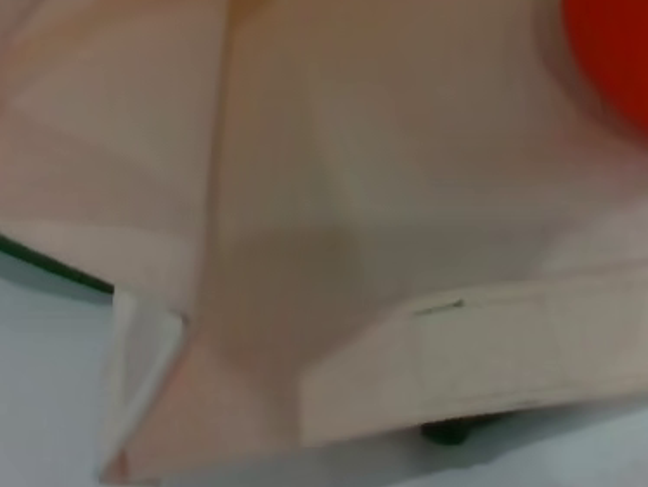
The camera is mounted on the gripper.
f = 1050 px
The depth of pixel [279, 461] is 10.0 inches.
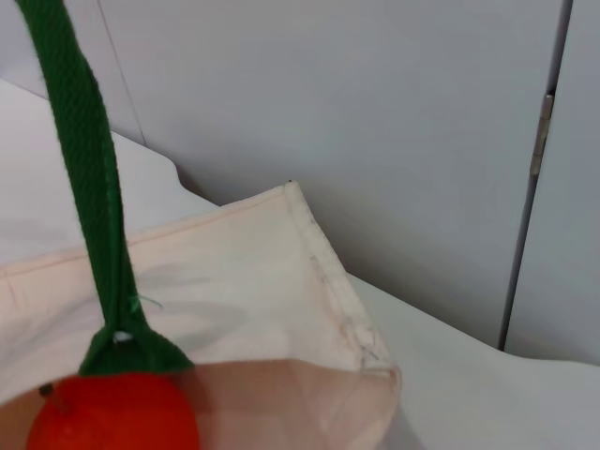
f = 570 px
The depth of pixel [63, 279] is 15.8 inches.
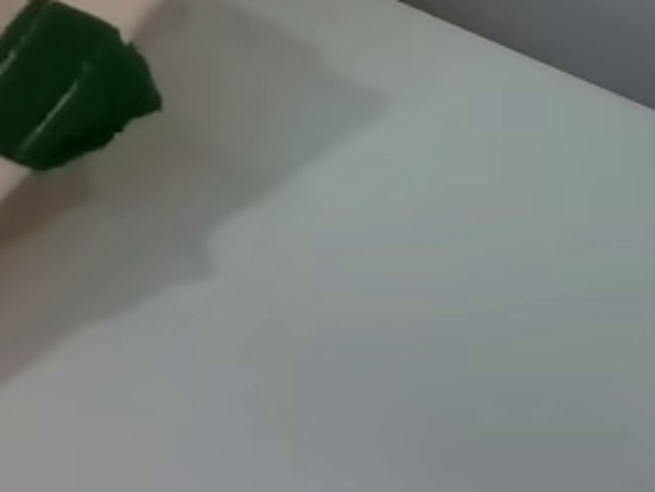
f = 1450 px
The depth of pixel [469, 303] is 12.9 inches.
